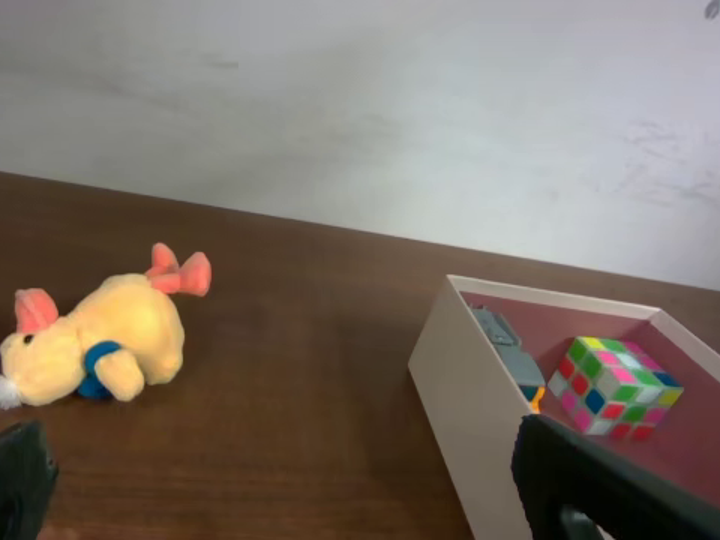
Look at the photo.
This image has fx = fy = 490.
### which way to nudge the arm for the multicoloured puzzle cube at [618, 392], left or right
Right.

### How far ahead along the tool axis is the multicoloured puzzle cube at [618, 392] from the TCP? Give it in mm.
212 mm.

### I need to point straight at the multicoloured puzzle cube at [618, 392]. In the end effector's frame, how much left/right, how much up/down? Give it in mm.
245 mm right and 166 mm down.

